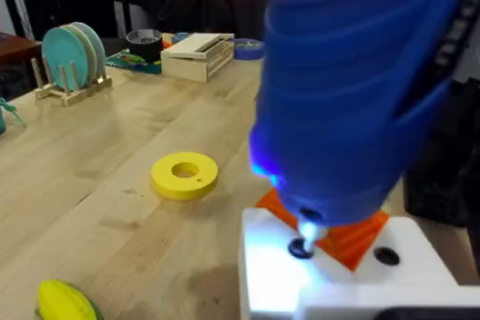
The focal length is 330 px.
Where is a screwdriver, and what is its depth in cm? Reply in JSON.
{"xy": [350, 100], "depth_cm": 8.9}
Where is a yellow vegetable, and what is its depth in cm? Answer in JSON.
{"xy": [66, 305], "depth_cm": 27.1}
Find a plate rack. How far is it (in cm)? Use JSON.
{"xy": [73, 97], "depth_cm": 63.6}
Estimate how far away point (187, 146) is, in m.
0.531
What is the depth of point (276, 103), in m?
0.101
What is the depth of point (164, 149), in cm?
51.9
